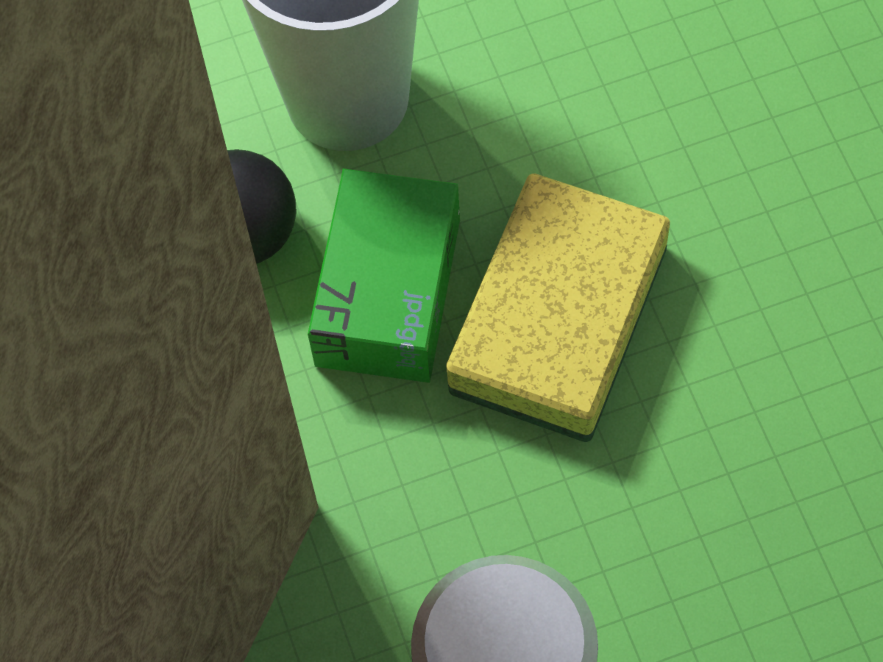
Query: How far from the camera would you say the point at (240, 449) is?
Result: 62.7 centimetres or so.
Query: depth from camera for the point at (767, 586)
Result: Looks like 73.6 centimetres.
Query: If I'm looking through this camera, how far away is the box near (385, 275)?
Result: That's 75.7 centimetres.
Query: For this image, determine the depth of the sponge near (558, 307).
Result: Roughly 75.6 centimetres from the viewpoint.
